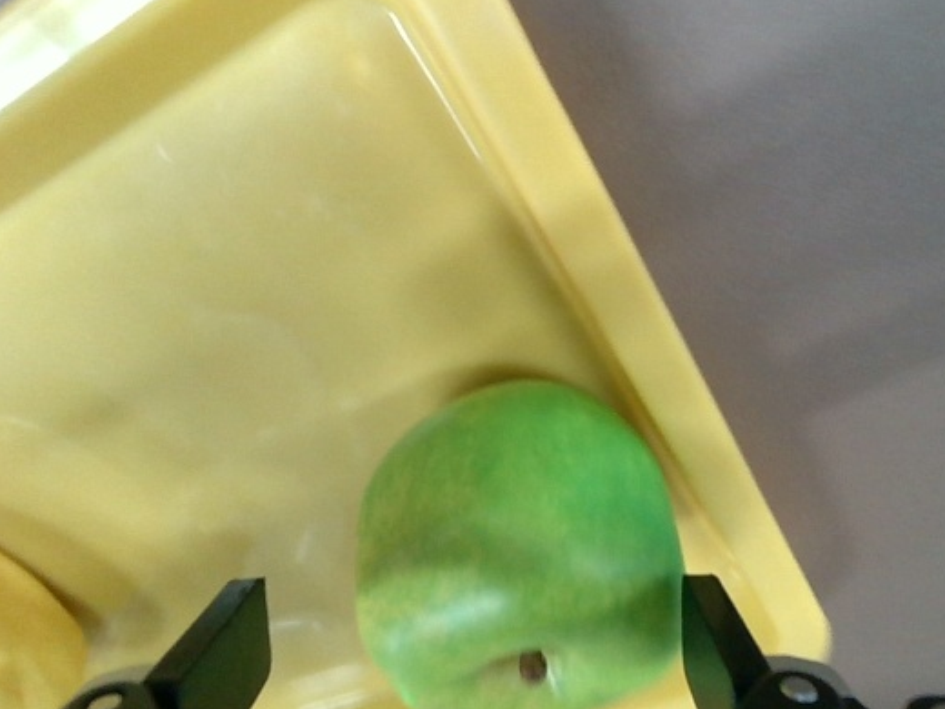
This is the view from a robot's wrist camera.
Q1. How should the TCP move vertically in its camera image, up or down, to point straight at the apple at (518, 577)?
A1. Up

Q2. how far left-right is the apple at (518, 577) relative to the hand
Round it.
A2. Right: 1 centimetre

